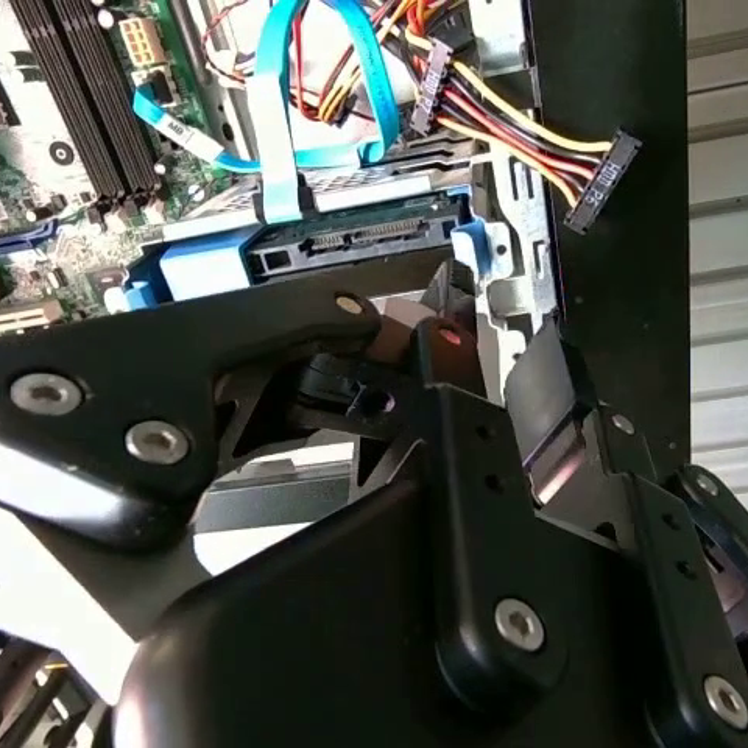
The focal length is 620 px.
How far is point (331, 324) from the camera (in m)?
0.105
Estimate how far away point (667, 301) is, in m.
0.172
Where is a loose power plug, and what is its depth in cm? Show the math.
Pixel: (600, 181)
Endpoints: (572, 230), (632, 137)
Span in pixels = sqrt((632 - 572)**2 + (230 - 137)**2) = 111 px
Actual span ~ 2.4 cm
Distance from the camera = focal length * actual span / span in pixels = 620 * 2.4 / 111 = 13.4 cm
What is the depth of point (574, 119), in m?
0.150
